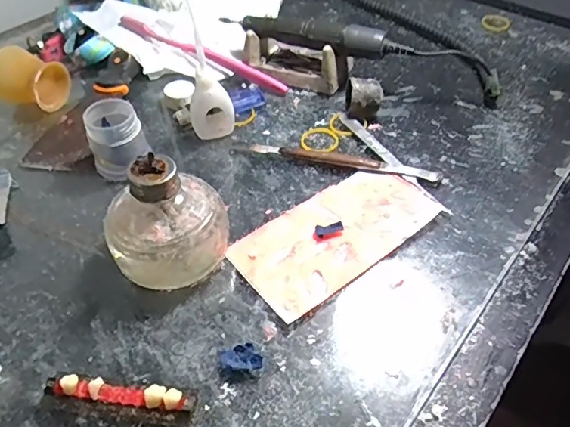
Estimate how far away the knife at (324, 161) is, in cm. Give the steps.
Edges: (235, 144), (442, 177)
Actual span across the line of sight ≈ 17.2 cm
Apparent span = √((442 - 235)² + (177 - 144)²) = 210 px
Focal length ≈ 490 px
Depth = focal length × actual span / apparent span = 490 × 17.2 / 210 = 40.1 cm
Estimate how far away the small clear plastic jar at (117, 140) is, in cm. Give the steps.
Edges: (95, 102), (125, 180)
Actual span across the line of sight ≈ 6.6 cm
Apparent span = √((125 - 95)² + (180 - 102)²) = 84 px
Depth = focal length × actual span / apparent span = 490 × 6.6 / 84 = 38.5 cm
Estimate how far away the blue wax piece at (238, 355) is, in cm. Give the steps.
Edges: (219, 364), (261, 355)
Actual span across the line of sight ≈ 2.5 cm
Apparent span = √((261 - 219)² + (364 - 355)²) = 43 px
Depth = focal length × actual span / apparent span = 490 × 2.5 / 43 = 28.5 cm
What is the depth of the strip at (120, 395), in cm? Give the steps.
Edges: (46, 383), (195, 403)
Actual span across the line of sight ≈ 8.2 cm
Apparent span = √((195 - 46)² + (403 - 383)²) = 150 px
Depth = focal length × actual span / apparent span = 490 × 8.2 / 150 = 26.8 cm
